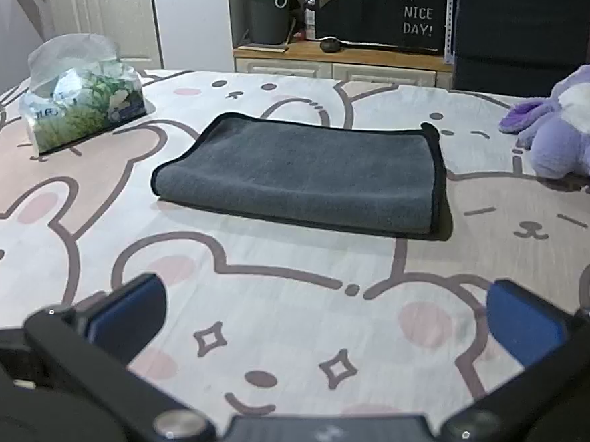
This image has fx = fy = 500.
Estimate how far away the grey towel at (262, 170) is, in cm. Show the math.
Physical size ≈ 30.0 cm
Edges: (162, 164), (444, 181)
Size in pixels = √((444 − 162)² + (181 − 164)²) = 283 px
Distance = focal length × physical size / size in pixels = 500 × 30.0 / 283 = 53.0 cm
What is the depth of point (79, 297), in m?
0.392
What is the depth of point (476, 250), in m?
0.442
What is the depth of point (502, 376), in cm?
32.4
